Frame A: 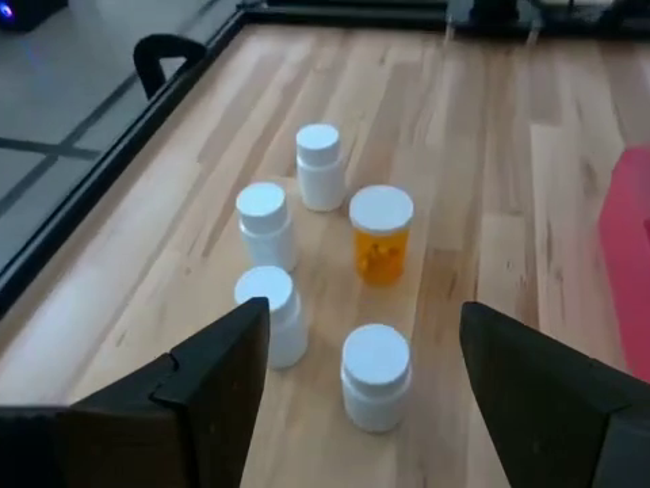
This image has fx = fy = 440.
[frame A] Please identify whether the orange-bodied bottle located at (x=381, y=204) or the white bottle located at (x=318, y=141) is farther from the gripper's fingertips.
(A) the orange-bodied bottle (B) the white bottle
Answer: B
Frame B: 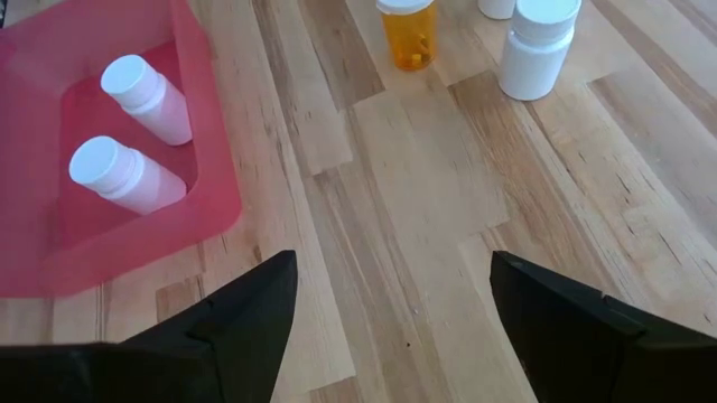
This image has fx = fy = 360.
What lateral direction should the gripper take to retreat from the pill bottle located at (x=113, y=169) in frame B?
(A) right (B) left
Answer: A
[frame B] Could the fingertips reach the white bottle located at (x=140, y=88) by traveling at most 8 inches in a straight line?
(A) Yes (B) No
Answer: B
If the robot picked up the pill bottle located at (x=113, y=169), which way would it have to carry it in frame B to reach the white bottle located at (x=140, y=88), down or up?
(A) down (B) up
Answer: B
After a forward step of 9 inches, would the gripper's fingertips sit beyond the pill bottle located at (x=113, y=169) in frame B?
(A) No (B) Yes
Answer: B
